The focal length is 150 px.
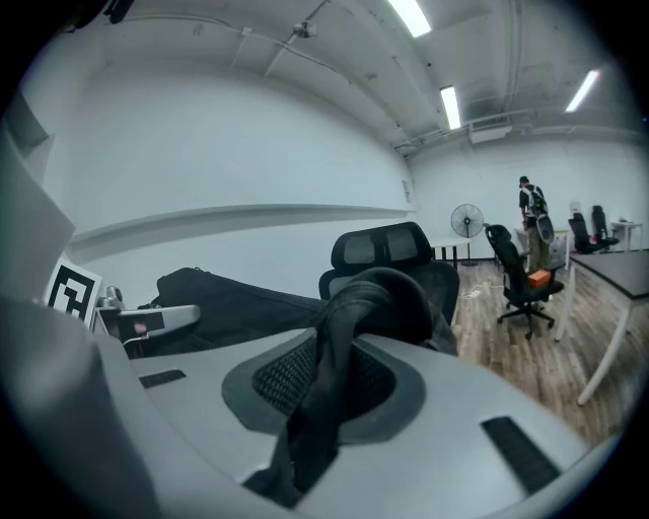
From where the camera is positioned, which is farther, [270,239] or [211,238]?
[270,239]

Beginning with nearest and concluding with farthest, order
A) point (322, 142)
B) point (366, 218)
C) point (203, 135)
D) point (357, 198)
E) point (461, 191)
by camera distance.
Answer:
point (203, 135), point (322, 142), point (357, 198), point (366, 218), point (461, 191)

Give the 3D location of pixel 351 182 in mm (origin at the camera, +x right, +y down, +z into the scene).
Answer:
(309, -902, 1744)

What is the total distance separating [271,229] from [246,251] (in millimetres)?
276

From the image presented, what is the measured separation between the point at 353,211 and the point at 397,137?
2.209 meters

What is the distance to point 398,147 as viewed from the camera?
9.260 ft

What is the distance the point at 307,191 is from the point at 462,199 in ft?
11.629

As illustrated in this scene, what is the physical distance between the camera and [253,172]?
3.293 ft

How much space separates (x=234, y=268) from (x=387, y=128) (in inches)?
128.97

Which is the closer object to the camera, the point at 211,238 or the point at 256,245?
the point at 211,238

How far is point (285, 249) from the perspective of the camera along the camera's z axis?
130.1cm

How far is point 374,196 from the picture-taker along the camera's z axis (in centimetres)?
207.6

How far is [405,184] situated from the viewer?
2.988m

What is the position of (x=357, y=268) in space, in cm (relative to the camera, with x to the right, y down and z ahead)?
(11.5, 4.1, 55.3)

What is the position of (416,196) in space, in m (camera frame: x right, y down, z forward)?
(2.271, -1.532, 3.380)

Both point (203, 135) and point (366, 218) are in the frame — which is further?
point (366, 218)

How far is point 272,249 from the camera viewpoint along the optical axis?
4.007 feet

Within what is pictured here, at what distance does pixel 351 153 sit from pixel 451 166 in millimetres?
2737

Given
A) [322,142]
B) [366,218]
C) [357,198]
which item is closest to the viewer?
[322,142]

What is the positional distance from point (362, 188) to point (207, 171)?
171.5 centimetres

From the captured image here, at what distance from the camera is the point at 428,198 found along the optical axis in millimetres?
3180

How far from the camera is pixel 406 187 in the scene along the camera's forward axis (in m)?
3.024

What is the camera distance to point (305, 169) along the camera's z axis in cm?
132.1
